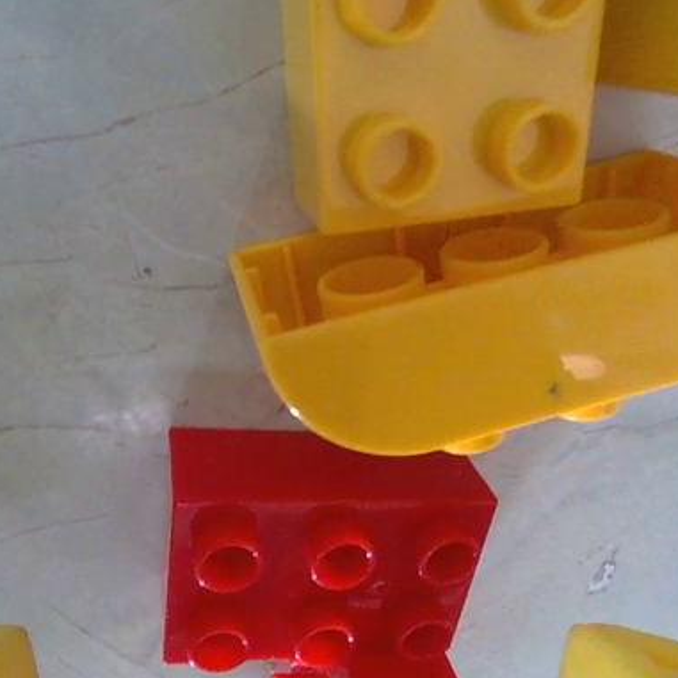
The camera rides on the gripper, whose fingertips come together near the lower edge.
(1) In the tool frame, what is the left/right and up/down move toward the red brick seen at 331,563?
Solution: 0.5 cm to the right; 0.7 cm up
(2) Looking down the gripper's axis, how far ahead of the tips is the red brick seen at 331,563?
Solution: 1.2 cm
